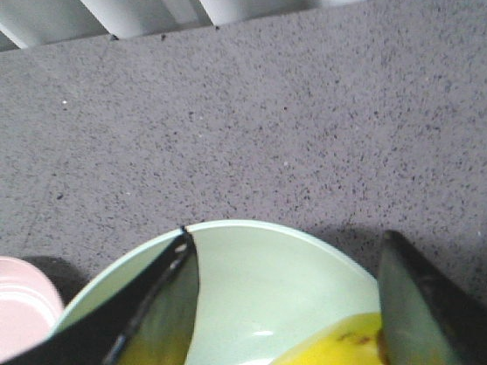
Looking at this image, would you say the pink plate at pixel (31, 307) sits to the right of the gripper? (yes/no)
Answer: no
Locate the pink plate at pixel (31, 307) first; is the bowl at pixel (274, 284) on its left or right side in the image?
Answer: right
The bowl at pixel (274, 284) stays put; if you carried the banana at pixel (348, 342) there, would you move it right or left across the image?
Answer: left
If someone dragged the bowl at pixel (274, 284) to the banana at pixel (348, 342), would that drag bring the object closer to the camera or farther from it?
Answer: closer
